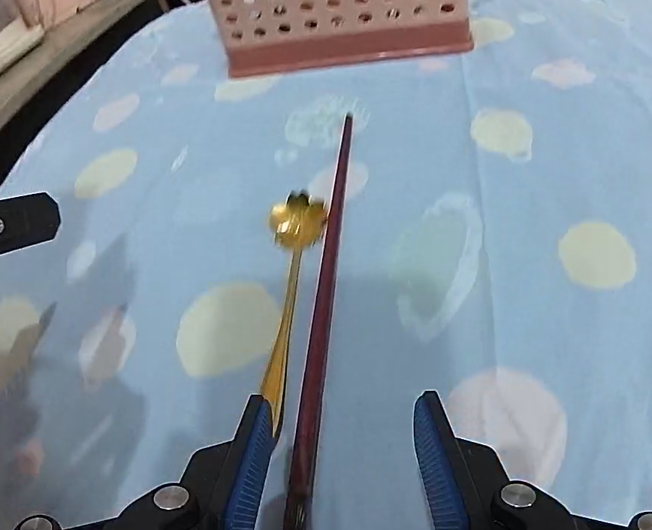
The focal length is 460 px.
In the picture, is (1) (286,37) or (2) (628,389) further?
(1) (286,37)

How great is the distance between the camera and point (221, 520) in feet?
0.236

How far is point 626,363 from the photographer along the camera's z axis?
0.138m

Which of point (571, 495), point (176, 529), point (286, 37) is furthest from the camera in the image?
point (286, 37)

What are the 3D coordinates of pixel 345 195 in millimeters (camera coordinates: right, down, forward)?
(9, -33, 221)

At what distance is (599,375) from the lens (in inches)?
5.47

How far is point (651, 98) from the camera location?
22.3cm

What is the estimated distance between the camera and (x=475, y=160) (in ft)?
0.711

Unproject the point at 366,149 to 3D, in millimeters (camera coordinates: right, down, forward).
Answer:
(21, -61, 240)

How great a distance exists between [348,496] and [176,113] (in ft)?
0.940

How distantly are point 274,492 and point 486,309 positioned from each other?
0.101 meters

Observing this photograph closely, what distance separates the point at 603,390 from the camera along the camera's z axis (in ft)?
0.443

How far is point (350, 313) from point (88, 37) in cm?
53.6

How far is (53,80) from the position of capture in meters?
0.456

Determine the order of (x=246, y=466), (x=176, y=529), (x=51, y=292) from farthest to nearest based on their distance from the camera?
(x=51, y=292) → (x=246, y=466) → (x=176, y=529)

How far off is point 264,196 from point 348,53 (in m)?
0.143

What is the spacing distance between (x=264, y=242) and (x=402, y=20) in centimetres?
19.0

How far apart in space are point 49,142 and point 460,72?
35.0cm

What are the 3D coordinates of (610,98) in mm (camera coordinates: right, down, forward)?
(169, -103, 229)

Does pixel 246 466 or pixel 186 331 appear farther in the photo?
pixel 186 331

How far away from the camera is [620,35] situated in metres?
0.281

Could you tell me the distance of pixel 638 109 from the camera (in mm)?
218

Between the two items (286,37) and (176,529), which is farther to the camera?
(286,37)
